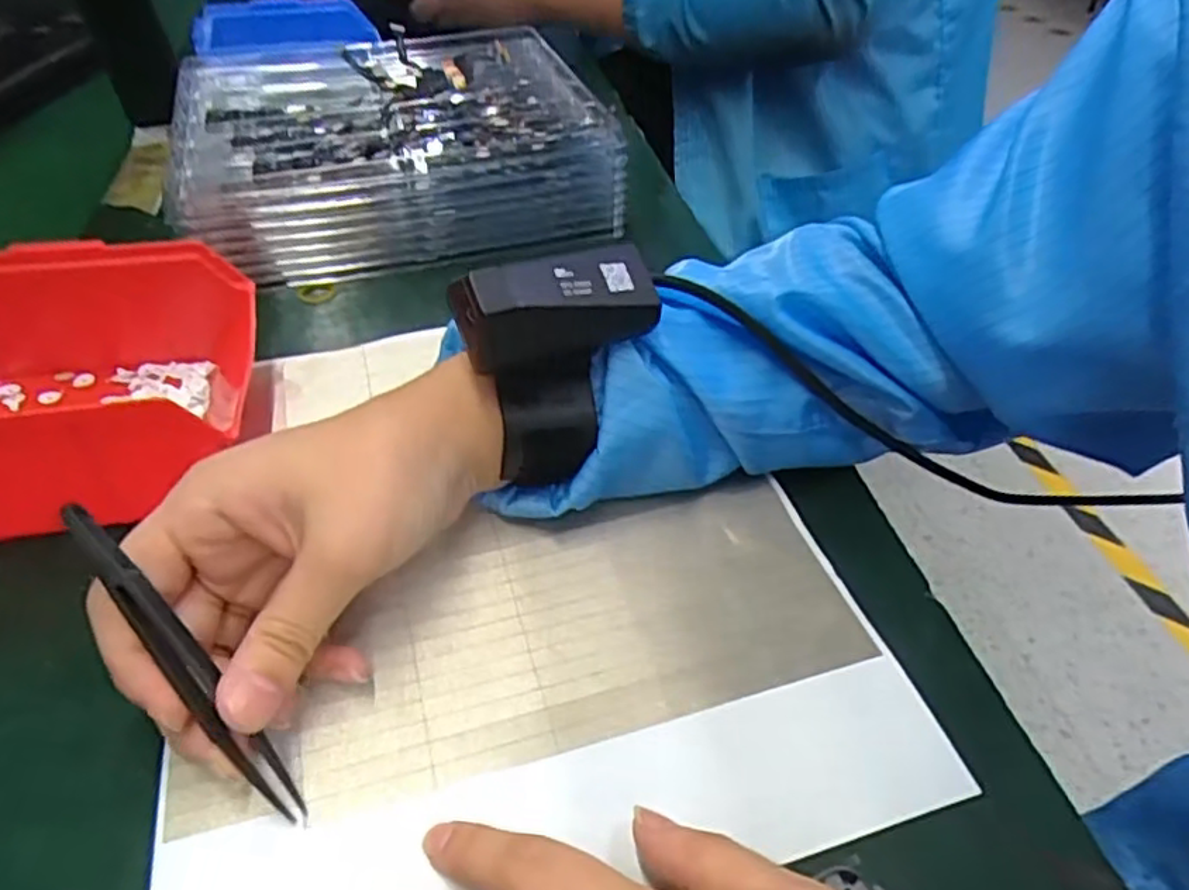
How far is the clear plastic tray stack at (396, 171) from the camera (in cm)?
52.9
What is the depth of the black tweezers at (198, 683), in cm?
23.3
